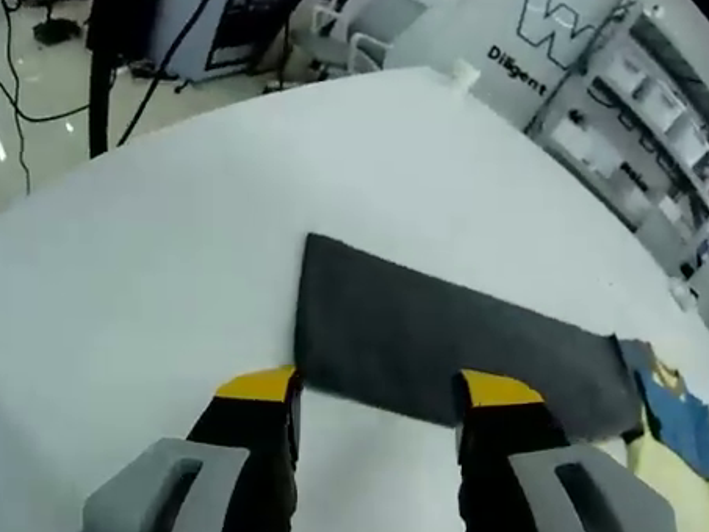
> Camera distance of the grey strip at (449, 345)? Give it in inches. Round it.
7
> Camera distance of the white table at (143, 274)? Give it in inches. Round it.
5
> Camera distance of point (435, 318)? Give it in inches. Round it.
8
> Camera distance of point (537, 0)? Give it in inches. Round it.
61
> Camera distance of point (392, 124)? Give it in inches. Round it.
15
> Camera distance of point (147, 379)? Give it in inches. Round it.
4
